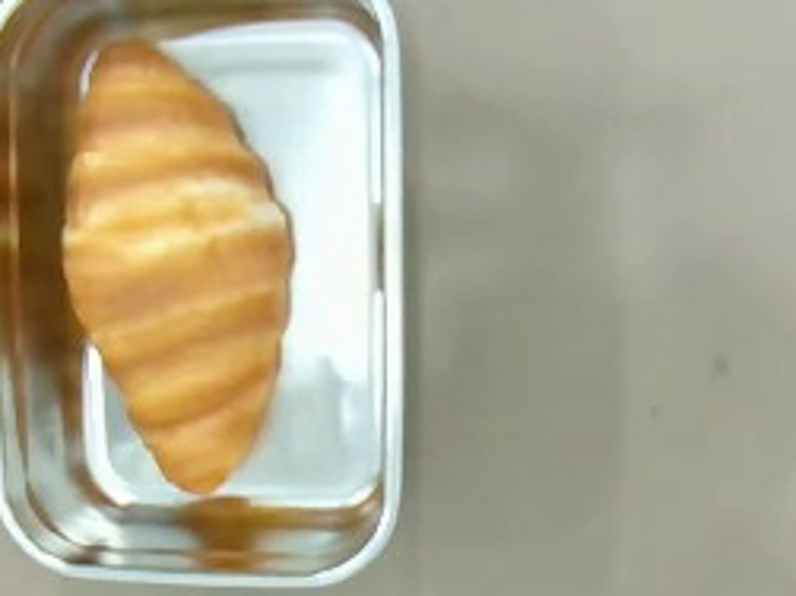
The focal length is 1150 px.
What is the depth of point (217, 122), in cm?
35.3
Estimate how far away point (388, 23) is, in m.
0.319
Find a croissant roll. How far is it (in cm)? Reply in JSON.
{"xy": [172, 217], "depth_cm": 33.6}
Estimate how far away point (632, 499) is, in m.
0.380
